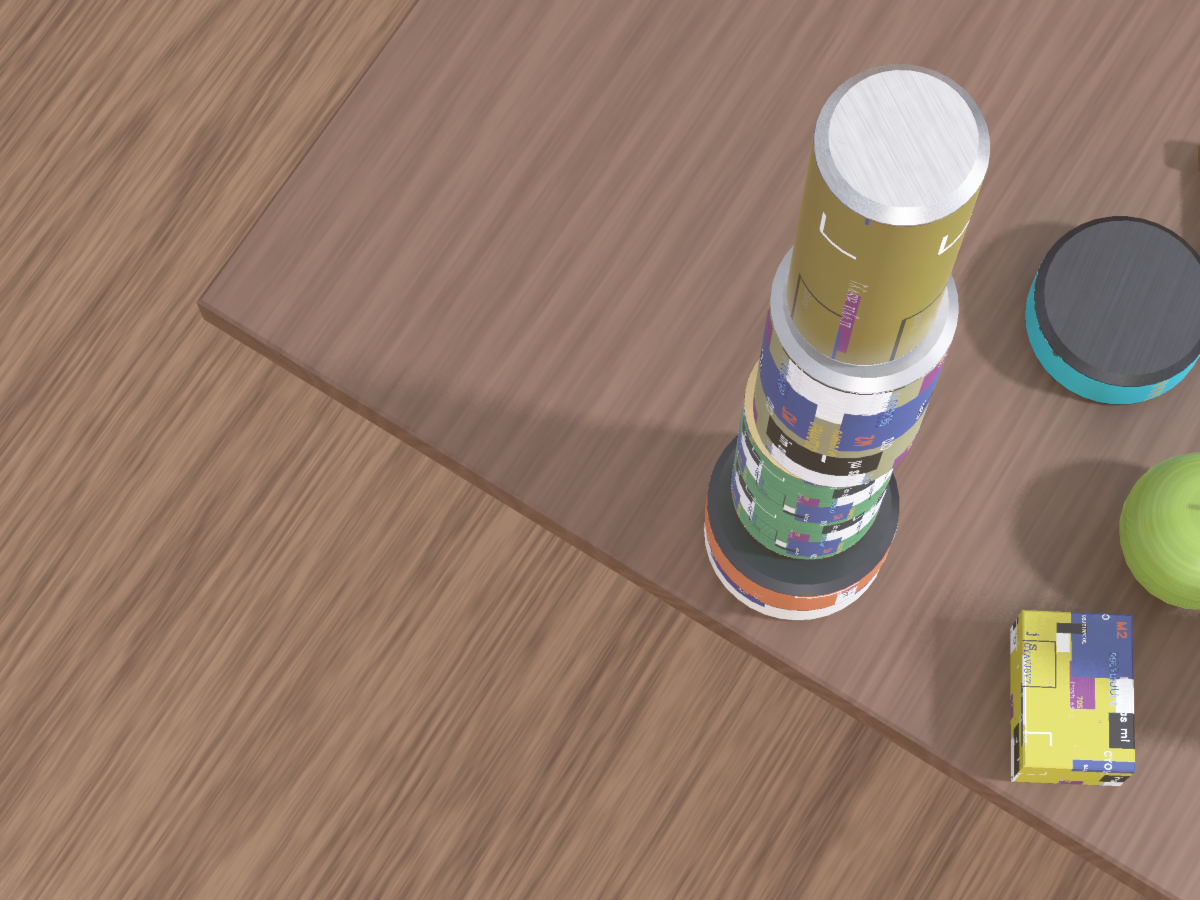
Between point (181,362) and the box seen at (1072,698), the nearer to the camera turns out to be the box seen at (1072,698).
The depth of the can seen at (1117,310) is 119.3 centimeters.
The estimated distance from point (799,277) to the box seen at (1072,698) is 35.8 centimeters.
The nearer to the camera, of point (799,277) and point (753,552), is point (799,277).
